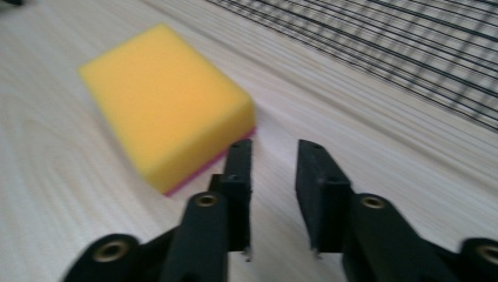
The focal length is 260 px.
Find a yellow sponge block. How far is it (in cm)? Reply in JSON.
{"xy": [176, 109], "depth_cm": 13.8}
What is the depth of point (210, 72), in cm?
15.0
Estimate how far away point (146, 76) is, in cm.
15.5
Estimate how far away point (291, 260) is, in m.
0.12
